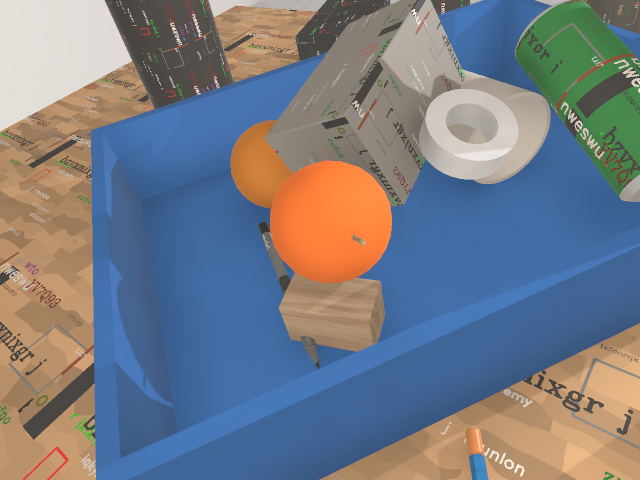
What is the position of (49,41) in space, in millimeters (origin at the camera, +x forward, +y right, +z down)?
(2608, -1525, -1119)

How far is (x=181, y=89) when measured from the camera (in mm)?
439

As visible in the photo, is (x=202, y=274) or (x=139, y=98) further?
(x=139, y=98)

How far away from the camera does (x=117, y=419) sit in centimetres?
18.3

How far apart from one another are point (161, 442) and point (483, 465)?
5.60 inches

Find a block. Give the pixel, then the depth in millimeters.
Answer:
(334, 312), 252 millimeters

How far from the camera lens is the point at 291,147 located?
29.1cm

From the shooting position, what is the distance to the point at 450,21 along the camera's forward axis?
427 millimetres

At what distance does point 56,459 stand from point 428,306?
0.23 m

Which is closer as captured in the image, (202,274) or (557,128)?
(202,274)

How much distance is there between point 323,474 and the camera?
0.22 metres

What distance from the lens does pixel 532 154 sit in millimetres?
350

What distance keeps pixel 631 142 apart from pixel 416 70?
0.13 metres

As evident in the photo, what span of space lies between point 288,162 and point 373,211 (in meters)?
0.09

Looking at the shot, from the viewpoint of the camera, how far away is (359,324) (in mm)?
248

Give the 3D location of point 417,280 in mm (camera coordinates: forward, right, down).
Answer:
(300, 63, 26)

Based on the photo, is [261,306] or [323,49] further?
[323,49]

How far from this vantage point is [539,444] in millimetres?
219
